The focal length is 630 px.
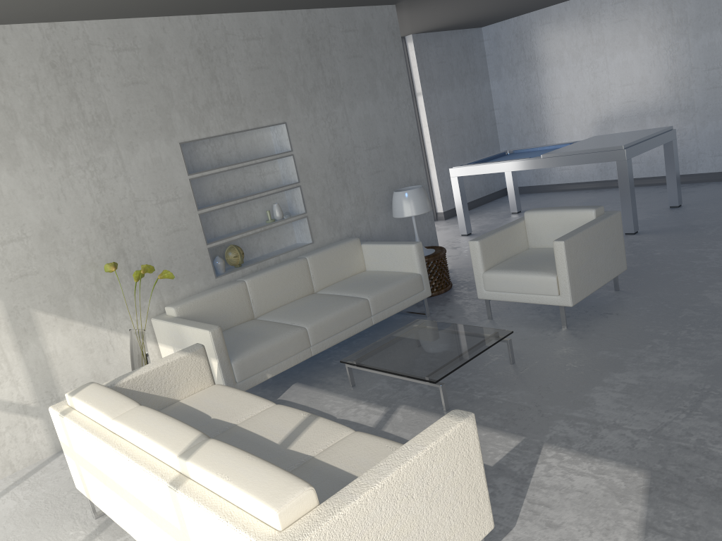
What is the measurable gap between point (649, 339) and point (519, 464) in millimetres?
1441

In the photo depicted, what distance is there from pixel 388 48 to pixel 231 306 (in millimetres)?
2823

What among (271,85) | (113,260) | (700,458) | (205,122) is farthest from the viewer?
(271,85)

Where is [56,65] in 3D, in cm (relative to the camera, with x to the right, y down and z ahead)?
(-183, -124, 376)

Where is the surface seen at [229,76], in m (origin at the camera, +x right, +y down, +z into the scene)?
(-0.96, -1.41, 4.55)

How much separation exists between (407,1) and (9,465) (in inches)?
188

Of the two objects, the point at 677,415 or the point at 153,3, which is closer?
the point at 677,415

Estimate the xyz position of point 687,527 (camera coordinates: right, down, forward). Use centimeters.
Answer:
(113, 89, 216)

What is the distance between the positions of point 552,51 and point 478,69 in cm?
109

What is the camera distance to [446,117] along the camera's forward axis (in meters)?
8.67

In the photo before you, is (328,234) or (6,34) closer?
(6,34)

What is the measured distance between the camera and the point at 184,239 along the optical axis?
4.36m

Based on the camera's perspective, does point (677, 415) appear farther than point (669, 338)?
No

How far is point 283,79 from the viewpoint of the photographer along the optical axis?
486cm

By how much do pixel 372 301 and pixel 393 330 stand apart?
417 mm

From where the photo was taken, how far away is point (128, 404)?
2.55m

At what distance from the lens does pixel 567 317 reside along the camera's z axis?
4.27 metres

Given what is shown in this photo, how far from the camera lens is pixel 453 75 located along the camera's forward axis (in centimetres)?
874

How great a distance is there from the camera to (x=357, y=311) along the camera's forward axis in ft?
14.2

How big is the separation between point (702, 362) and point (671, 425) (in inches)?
26.7

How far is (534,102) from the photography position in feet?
29.2

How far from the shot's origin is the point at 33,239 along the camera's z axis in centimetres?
371

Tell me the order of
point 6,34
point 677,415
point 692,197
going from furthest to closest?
point 692,197
point 6,34
point 677,415
